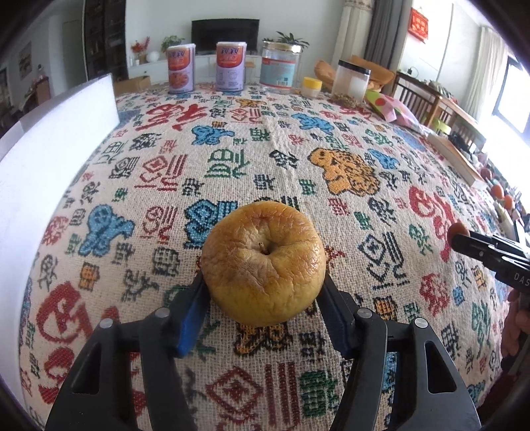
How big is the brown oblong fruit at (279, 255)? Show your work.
Actual size ≈ 5.8 cm
Edges: (209, 290), (318, 236)
Size in the image = √((318 - 209)² + (290 - 236)²) = 122 px
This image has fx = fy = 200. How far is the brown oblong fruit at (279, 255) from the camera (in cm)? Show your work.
Distance from the camera = focal length · actual size / size in the image = 200 · 5.8 / 122 = 9.5 cm
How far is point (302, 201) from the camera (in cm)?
18.5
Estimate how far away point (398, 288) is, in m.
0.134
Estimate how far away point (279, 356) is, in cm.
10.1
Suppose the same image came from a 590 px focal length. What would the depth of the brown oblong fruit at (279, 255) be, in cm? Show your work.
Distance from the camera = focal length · actual size / size in the image = 590 · 5.8 / 122 = 28.0 cm
